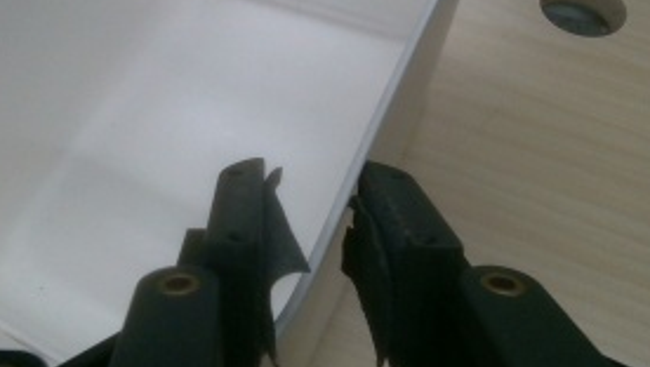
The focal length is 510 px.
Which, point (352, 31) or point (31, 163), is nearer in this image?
point (31, 163)

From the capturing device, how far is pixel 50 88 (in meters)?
0.254

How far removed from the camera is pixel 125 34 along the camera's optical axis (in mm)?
289

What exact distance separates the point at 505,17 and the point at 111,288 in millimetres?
274

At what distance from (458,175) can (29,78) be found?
22.4 centimetres

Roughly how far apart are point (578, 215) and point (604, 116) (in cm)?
6.4

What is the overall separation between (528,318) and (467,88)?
24.8cm

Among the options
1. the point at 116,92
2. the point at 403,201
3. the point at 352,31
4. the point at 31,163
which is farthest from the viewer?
the point at 352,31

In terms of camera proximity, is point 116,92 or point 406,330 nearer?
point 406,330

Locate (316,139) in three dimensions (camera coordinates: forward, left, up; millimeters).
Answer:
(274, 5, 23)

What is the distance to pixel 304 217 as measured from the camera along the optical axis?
0.254m

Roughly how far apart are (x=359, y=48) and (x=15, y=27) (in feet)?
0.604

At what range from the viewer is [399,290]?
7.7cm

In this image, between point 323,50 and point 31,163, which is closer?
point 31,163

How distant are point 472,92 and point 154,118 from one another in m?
0.178

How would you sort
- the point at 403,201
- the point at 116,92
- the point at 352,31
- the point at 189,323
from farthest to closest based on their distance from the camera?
the point at 352,31
the point at 116,92
the point at 403,201
the point at 189,323

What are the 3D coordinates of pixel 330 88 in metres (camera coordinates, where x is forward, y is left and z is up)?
(0.290, -0.003, 0.054)

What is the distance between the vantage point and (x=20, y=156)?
24.6 centimetres

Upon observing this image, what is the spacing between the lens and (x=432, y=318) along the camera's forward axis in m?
0.078

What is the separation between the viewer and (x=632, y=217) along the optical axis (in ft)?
0.865

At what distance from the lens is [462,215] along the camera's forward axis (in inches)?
10.27

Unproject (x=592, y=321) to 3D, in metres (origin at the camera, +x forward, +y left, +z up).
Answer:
(0.239, -0.116, -0.060)

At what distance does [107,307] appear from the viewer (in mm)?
227
